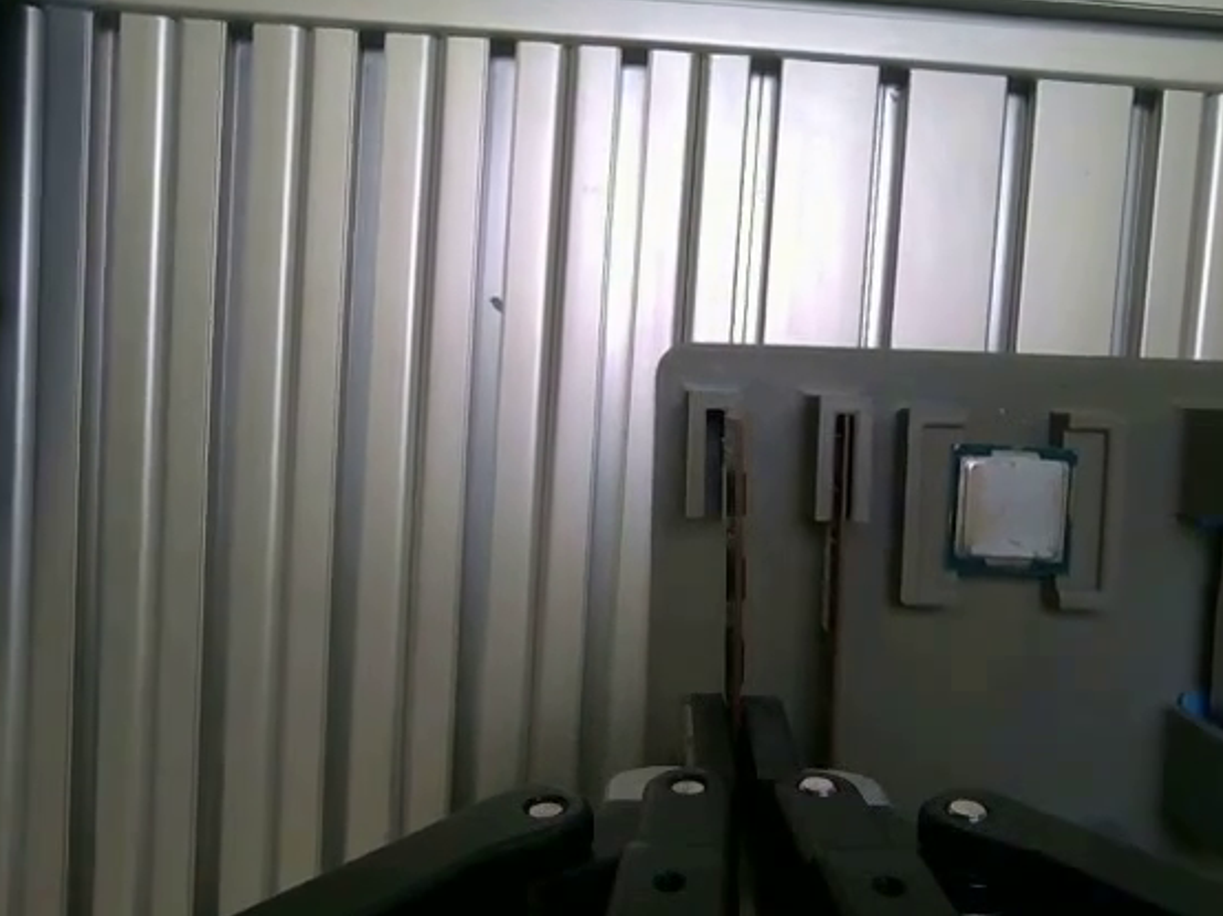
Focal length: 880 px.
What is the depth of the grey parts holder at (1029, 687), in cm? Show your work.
True span ≈ 16.8 cm
Edges: (654, 583), (1207, 605)
Span in pixels = √((1207 - 654)² + (605 - 583)²) = 553 px
Depth = focal length × true span / span in pixels = 880 × 16.8 / 553 = 26.7 cm
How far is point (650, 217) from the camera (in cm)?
26.3
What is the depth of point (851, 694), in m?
0.263
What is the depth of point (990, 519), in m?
0.249
